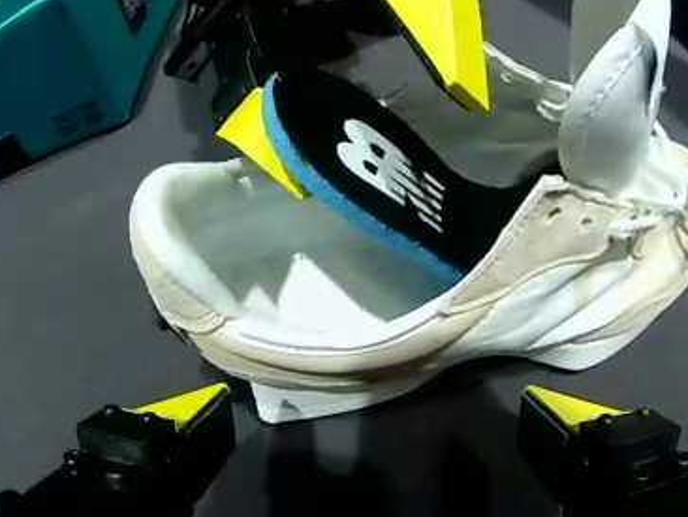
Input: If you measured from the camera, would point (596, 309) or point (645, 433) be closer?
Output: Point (645, 433).
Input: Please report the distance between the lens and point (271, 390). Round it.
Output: 16 centimeters.
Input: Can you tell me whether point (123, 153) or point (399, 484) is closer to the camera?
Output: Point (399, 484).
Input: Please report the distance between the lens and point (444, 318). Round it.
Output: 10 centimeters.
